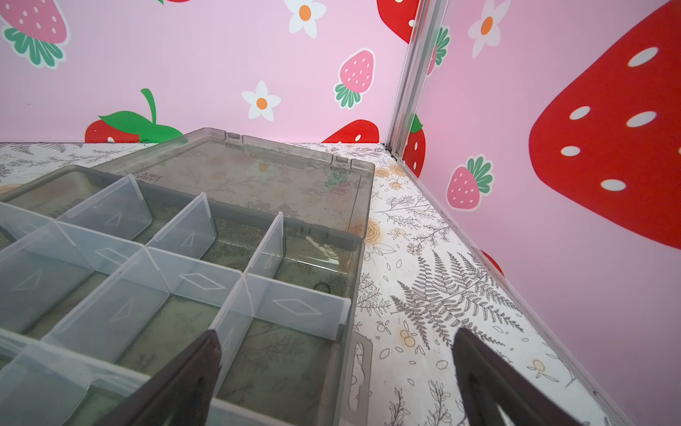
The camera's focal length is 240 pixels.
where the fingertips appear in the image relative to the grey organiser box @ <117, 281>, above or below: below
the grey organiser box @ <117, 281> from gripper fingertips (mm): 148
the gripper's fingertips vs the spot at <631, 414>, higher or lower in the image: higher
